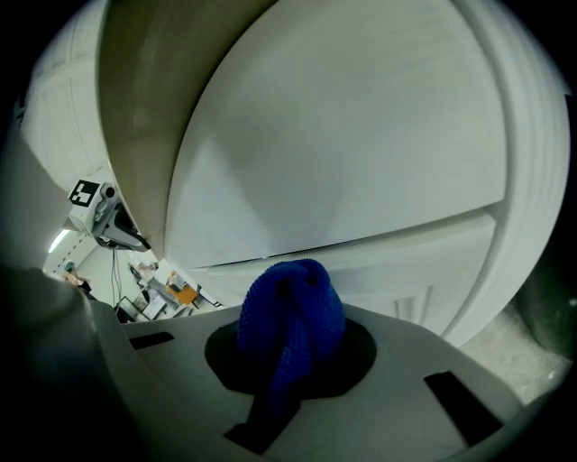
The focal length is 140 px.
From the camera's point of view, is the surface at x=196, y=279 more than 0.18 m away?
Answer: Yes
